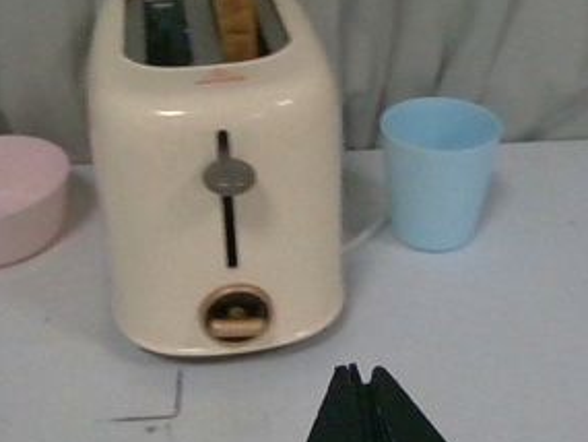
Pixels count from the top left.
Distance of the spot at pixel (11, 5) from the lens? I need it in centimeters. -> The depth is 54.7 centimeters.
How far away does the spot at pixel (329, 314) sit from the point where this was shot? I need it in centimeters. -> 46.4 centimeters, roughly.
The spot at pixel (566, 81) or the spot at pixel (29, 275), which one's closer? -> The spot at pixel (29, 275) sits closer.
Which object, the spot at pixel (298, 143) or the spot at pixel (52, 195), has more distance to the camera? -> The spot at pixel (52, 195).
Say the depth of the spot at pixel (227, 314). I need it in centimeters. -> Estimated at 43.1 centimeters.
